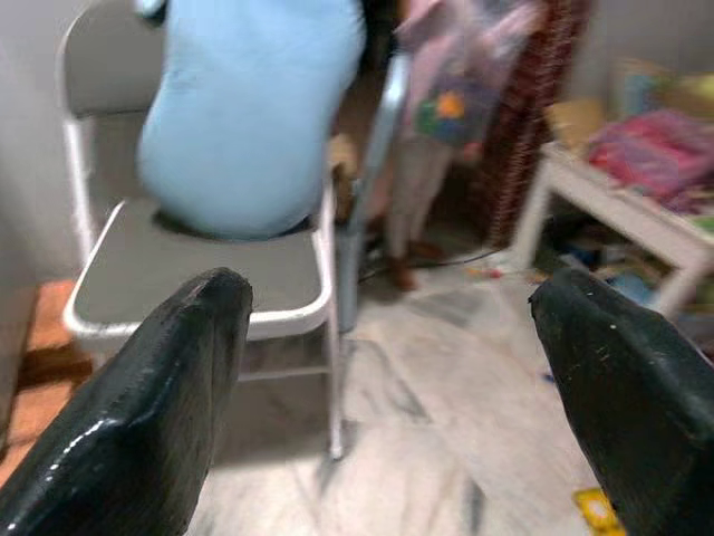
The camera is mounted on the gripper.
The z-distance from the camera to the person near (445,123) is 1.046 m.
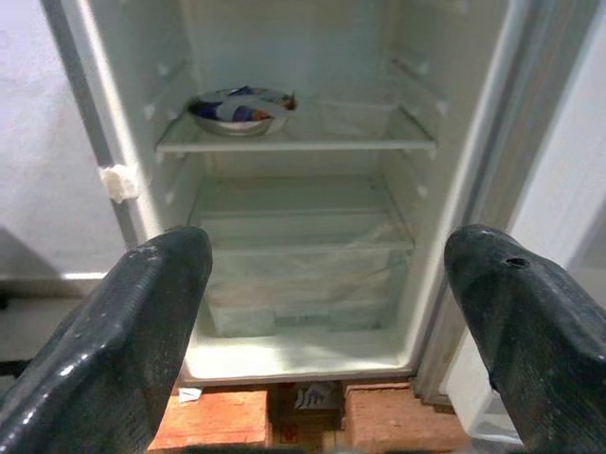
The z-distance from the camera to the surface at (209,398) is 0.688 m.
